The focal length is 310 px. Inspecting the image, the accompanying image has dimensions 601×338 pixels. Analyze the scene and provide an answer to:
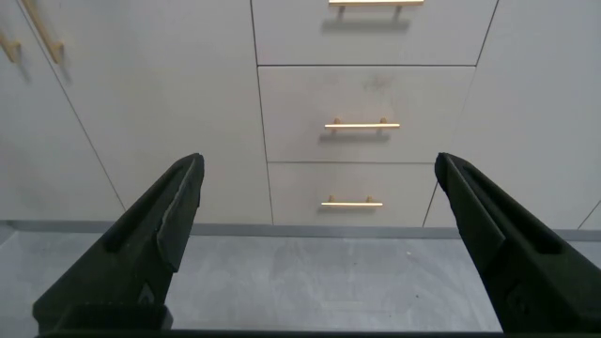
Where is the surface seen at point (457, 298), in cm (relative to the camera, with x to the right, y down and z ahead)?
(38.6, 31.8, 74.6)

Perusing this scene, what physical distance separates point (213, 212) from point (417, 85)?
61.5 cm

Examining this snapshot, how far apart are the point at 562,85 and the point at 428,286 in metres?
0.529

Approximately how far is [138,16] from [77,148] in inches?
15.38

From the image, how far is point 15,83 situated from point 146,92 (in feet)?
0.888

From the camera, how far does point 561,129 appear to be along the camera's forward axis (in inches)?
26.25

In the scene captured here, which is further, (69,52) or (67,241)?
(67,241)

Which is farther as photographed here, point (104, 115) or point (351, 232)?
point (351, 232)

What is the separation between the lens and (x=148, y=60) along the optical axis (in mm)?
587

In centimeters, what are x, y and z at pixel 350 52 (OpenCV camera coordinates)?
(9.4, -21.4, 56.6)

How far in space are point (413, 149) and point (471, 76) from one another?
19.2cm

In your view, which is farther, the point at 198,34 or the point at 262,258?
the point at 262,258

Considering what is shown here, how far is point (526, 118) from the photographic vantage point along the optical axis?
2.141 ft

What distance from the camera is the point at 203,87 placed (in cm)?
61.8

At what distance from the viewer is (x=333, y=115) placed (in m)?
0.653

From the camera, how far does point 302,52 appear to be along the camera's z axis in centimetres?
56.6

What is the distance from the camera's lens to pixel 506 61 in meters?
0.573

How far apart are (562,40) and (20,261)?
139.9 cm

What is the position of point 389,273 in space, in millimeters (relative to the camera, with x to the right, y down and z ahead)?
(235, 277, 805)

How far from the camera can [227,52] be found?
0.570 meters

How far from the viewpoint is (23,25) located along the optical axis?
21.87 inches
